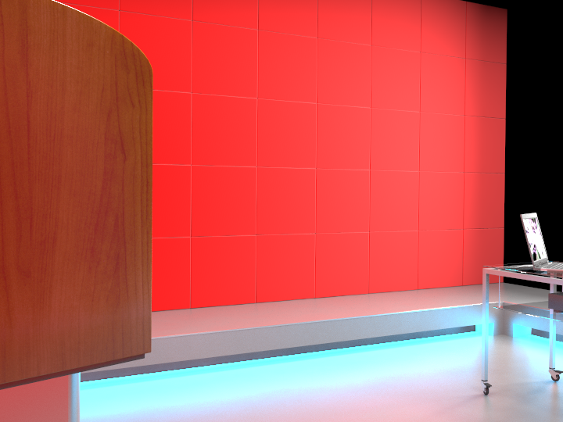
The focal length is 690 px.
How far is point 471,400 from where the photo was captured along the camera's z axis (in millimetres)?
3569

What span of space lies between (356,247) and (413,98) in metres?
1.35

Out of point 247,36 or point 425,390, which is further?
point 247,36

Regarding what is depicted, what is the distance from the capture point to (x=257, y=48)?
199 inches

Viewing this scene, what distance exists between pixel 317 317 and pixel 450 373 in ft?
3.07

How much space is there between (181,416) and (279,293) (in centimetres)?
194

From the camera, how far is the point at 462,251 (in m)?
6.02

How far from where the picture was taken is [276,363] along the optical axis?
14.3 feet

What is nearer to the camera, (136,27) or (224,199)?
(136,27)

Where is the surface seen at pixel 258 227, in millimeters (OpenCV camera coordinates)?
(-167, 117, 5105)

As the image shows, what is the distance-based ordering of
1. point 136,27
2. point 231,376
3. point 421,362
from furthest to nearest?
1. point 136,27
2. point 421,362
3. point 231,376

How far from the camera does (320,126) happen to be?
209 inches

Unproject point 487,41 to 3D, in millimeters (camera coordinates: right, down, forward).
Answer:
(1841, -1514, 6076)

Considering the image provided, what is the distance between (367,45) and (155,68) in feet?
5.76

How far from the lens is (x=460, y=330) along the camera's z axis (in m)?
5.25

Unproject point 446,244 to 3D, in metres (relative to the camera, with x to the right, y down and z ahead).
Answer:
(1.43, 0.29, 5.93)

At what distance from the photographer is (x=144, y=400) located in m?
3.62

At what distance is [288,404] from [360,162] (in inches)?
96.9

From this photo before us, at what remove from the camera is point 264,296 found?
5148 millimetres

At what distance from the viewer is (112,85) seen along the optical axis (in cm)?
80

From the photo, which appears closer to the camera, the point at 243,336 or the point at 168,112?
the point at 243,336

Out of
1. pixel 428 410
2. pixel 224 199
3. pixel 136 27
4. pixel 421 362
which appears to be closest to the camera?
pixel 428 410

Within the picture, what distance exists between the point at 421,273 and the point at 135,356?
16.9 ft
